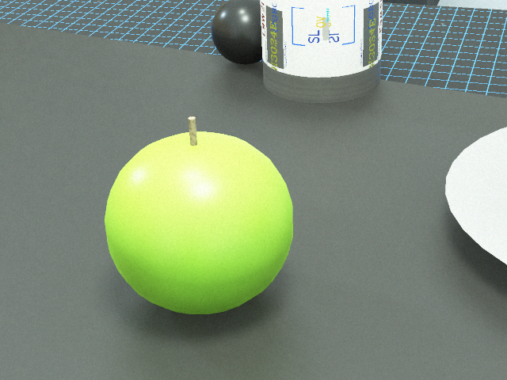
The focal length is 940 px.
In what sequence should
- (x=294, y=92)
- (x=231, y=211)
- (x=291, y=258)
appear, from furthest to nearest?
(x=294, y=92) → (x=291, y=258) → (x=231, y=211)

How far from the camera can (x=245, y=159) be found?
0.328m

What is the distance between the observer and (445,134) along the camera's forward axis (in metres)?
0.472

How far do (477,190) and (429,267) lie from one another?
0.047m

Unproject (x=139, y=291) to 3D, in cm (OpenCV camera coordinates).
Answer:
(-4.0, 3.6, 33.3)

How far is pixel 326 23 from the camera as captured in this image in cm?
48.9

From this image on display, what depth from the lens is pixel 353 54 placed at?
501 millimetres

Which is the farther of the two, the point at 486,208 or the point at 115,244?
the point at 486,208

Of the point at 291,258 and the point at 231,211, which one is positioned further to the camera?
the point at 291,258

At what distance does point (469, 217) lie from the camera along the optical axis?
372 mm

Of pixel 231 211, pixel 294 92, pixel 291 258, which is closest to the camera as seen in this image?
pixel 231 211

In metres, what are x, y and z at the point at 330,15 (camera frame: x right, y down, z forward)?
(0.040, -0.090, 0.487)

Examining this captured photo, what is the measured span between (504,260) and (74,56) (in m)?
0.336

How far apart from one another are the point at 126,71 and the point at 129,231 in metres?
0.260

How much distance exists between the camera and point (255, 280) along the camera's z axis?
32.6cm

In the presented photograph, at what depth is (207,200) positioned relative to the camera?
0.313 m

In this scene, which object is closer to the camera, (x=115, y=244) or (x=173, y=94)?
(x=115, y=244)

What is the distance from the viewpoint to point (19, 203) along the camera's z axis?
1.401 feet

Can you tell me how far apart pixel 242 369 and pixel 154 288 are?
0.134ft

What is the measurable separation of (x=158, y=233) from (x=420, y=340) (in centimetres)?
9.9

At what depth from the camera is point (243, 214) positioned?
315 mm

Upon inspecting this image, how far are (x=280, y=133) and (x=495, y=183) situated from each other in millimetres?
121

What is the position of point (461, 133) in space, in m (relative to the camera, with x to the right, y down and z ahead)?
(0.104, -0.028, 0.472)
